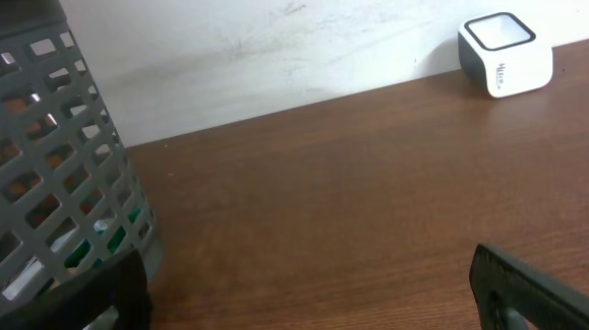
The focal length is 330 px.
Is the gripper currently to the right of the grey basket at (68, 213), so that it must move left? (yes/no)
yes
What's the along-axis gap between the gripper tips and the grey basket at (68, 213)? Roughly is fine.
approximately 13 cm
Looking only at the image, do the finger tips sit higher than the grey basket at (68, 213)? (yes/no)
no
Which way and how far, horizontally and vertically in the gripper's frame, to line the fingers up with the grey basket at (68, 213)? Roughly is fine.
18 cm left and 8 cm down
